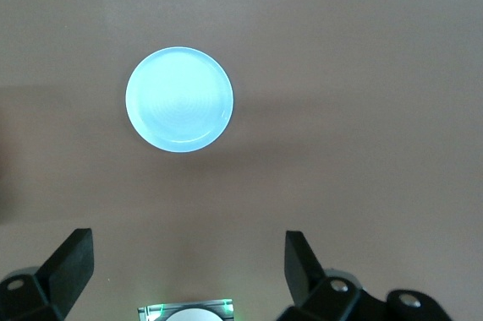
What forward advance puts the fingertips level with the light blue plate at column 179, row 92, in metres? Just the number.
0.419

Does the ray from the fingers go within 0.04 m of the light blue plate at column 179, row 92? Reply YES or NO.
NO

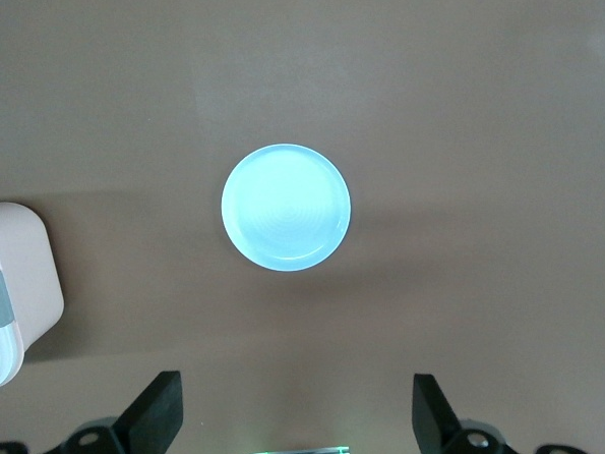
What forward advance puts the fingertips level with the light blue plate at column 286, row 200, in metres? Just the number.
0.421

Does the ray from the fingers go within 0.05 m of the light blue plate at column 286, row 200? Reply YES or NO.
NO

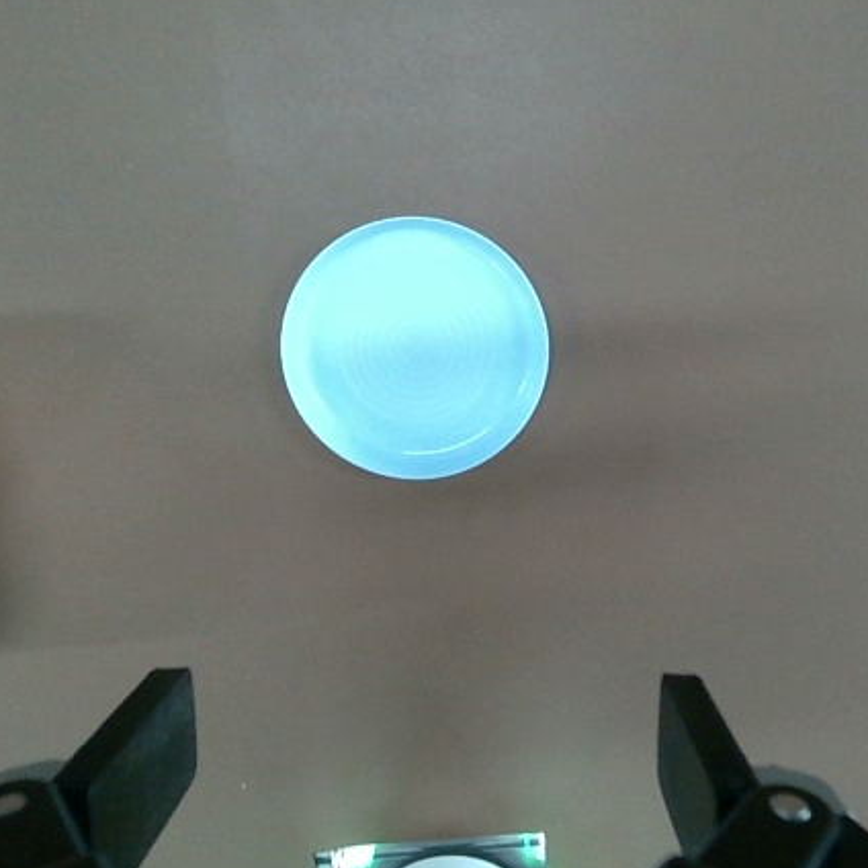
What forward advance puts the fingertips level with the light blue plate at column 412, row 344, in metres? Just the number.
0.403

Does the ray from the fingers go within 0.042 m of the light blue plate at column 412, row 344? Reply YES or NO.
NO

